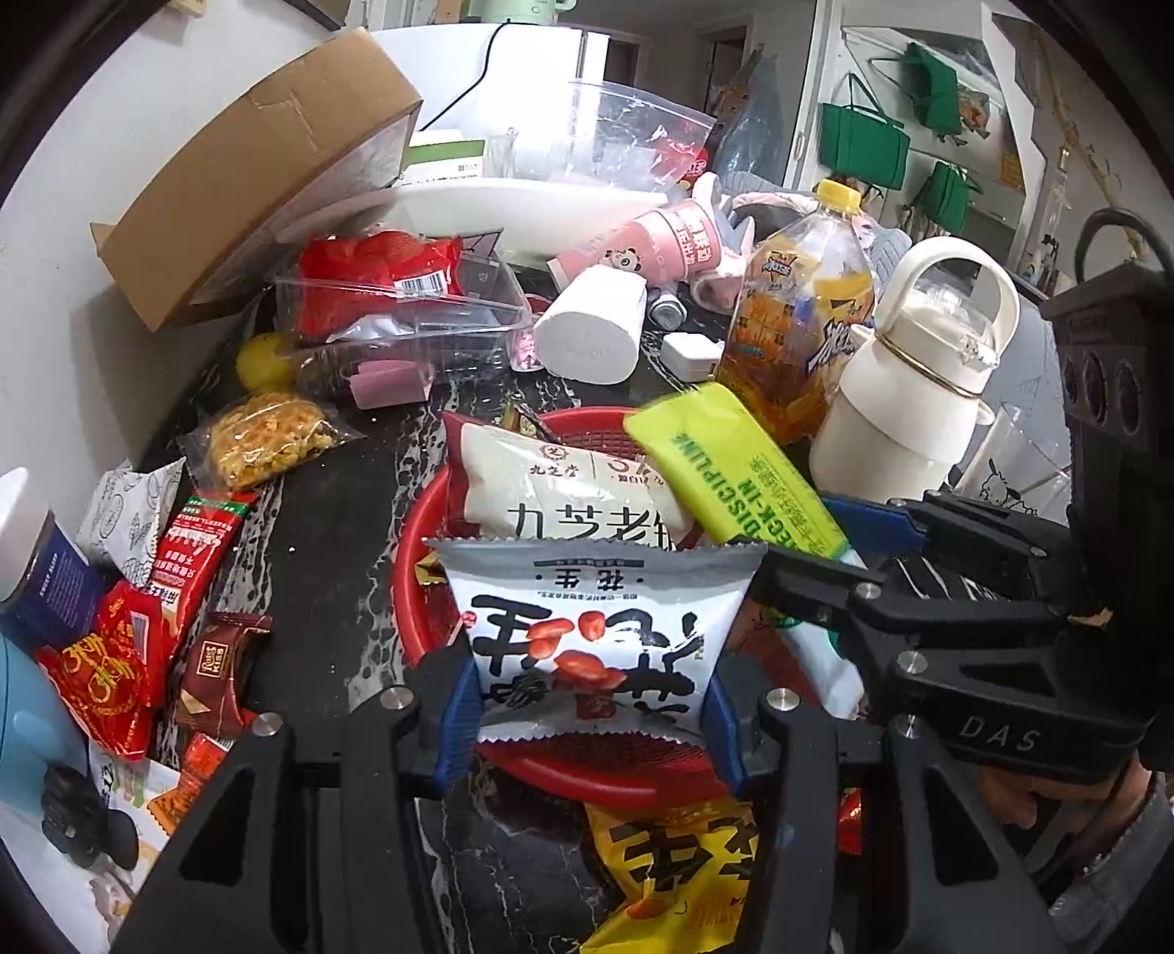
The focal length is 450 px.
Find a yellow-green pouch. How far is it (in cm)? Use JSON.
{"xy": [726, 470], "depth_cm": 14.5}
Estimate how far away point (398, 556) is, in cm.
14.6
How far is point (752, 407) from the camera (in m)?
0.29
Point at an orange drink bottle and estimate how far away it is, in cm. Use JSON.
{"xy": [799, 309], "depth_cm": 23.5}
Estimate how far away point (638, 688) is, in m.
0.09
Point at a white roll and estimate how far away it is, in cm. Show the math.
Location: (587, 330)
Endpoints: (541, 316), (641, 331)
Span in pixels = √((641 − 541)² + (331 − 316)²) = 101 px
Actual span ≈ 7.6 cm
Depth = focal length × actual span / span in pixels = 450 × 7.6 / 101 = 33.9 cm
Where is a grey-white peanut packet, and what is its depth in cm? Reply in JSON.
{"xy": [587, 624], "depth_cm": 9.2}
